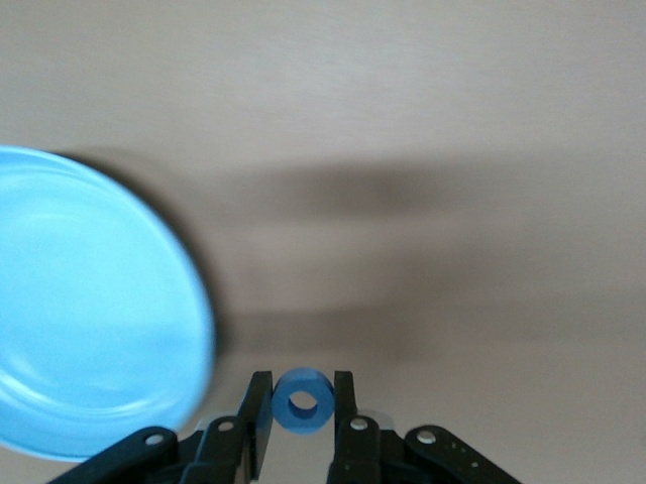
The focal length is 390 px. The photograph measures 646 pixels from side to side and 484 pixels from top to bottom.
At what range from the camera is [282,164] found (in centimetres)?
21.3

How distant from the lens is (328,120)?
0.671 feet

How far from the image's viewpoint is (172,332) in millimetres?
233

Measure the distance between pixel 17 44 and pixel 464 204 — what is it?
0.829 feet

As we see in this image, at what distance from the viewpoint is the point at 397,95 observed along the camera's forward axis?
198 mm

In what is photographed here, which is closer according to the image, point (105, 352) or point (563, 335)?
point (563, 335)

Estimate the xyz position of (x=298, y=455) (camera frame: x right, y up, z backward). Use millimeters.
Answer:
(-19, -142, -263)

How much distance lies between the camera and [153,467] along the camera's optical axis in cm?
10.3

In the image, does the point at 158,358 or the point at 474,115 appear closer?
the point at 474,115

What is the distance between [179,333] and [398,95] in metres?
0.181

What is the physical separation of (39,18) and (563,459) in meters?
0.397

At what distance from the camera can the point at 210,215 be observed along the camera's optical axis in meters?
0.223

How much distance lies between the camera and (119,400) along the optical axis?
25.2 centimetres

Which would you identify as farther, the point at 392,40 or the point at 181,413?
the point at 181,413

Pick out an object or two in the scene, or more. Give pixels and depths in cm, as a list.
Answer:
- blue plate (91, 303): 23.8 cm

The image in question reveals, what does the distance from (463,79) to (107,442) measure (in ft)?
0.987

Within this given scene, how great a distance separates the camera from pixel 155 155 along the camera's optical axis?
0.216 m

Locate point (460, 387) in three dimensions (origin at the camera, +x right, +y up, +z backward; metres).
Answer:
(0.083, -0.087, -0.240)
